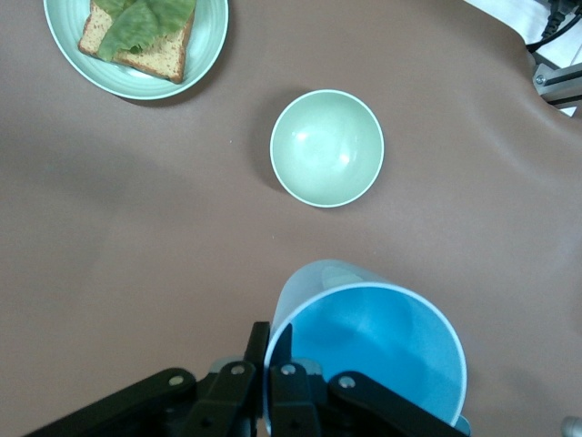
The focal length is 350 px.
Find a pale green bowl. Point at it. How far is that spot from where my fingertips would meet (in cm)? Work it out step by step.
Where the fingertips would meet: at (271, 355), depth: about 16.4 cm
Pale green bowl: at (326, 138), depth: about 45.4 cm
Forward = object depth - fingertip depth = 45.4 - 16.4 = 29.0 cm
Right of the fingertips: about 5.2 cm
Down from the fingertips: about -17.0 cm
Distance = sqrt(forward^2 + right^2 + down^2) = sqrt(29.0^2 + 5.2^2 + (-17.0)^2) = 34.0 cm
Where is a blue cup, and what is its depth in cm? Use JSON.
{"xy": [358, 322], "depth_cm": 20.6}
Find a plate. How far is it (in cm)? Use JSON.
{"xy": [67, 15], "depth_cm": 39.8}
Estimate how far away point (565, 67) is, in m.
0.452
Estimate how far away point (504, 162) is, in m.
0.496
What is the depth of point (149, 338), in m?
0.482
